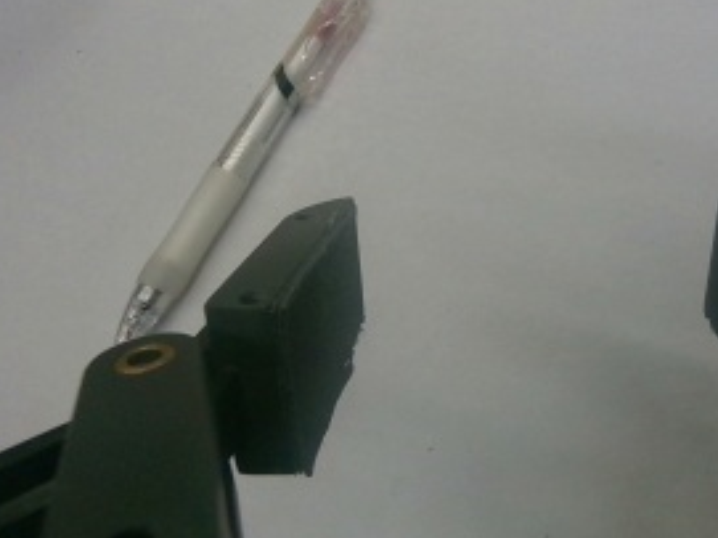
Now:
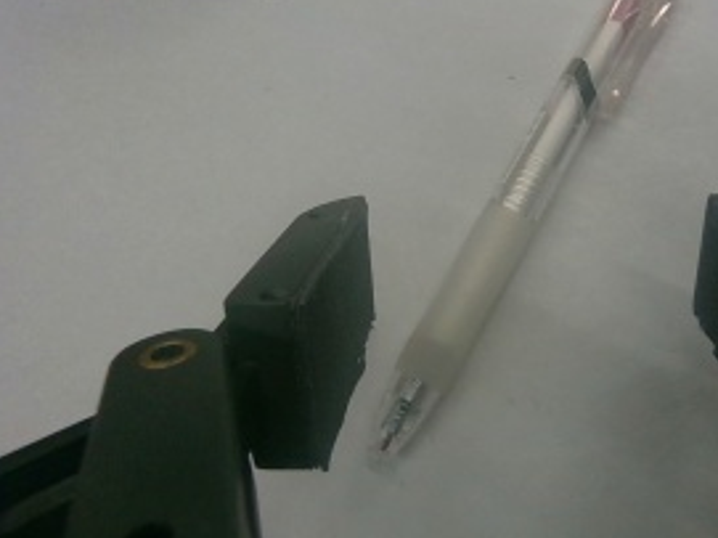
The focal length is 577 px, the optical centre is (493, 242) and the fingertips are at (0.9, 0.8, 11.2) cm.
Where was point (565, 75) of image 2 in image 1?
[270, 77]
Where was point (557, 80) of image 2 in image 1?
[267, 81]
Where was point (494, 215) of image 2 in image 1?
[214, 175]
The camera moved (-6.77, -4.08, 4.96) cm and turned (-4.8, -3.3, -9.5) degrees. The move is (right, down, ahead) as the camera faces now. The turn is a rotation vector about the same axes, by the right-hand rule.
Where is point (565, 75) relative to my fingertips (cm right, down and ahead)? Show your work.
Same point in image 1: (270, 77)
Lens distortion: small
Without the rotation = (270, 77) rotated by (4.8, 3.3, 9.5) degrees = (336, -5)
Shift in x = 336 - 565 = -229 px
Pixels from centre = 336 - 493 = -157 px
Depth = (focal length × move right - pixels from centre × move ahead) / shift = (577 × (-6.77) - (-157) × 4.96) / (-229) = (-3906.29 - (-778.72)) / (-229) = -3127.57 / (-229) = 13.7 cm
Right of the camera = (x - centre x) × depth / focal length = (565 - 493) × 13.7 / 577 = 1.7 cm
Down from the camera = (y - centre y) × depth / focal length = (75 - 242) × 13.7 / 577 = -4.0 cm
From the fingertips = (right, down, depth) - fingertips = (1.7, -4.0, 13.7) - (0.9, 0.8, 11.2) = (0.8, -4.8, 2.5) cm
Would closing now pinch that exact spot? no
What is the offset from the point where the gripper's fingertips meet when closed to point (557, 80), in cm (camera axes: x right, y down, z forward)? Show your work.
Same point in image 1: (267, 81)
Lens distortion: small
Without the rotation = (267, 81) rotated by (4.8, 3.3, 9.5) degrees = (332, -2)
Shift in x = 332 - 557 = -225 px
Pixels from centre = 332 - 493 = -161 px
Depth = (focal length × move right - pixels from centre × move ahead) / shift = (577 × (-6.77) - (-161) × 4.96) / (-225) = (-3906.29 - (-798.56)) / (-225) = -3107.73 / (-225) = 13.8 cm
Right of the camera = (x - centre x) × depth / focal length = (557 - 493) × 13.8 / 577 = 1.5 cm
Down from the camera = (y - centre y) × depth / focal length = (80 - 242) × 13.8 / 577 = -3.9 cm
From the fingertips = (right, down, depth) - fingertips = (1.5, -3.9, 13.8) - (0.9, 0.8, 11.2) = (0.6, -4.7, 2.6) cm
Would closing now pinch that exact spot? no
